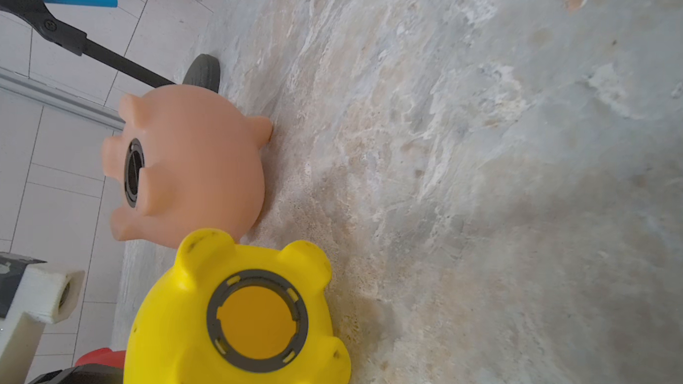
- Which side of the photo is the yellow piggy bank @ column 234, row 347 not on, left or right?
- Right.
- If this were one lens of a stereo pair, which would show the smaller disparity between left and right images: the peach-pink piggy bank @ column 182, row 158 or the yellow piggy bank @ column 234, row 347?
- The peach-pink piggy bank.
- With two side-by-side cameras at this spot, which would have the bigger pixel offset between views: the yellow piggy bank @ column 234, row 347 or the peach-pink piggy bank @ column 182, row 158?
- The yellow piggy bank.
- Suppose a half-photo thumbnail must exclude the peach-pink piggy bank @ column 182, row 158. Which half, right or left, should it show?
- Right.
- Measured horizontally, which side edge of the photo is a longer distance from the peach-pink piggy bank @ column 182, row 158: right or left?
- Right.
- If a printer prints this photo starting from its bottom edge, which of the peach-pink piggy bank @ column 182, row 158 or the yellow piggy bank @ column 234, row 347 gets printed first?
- The yellow piggy bank.
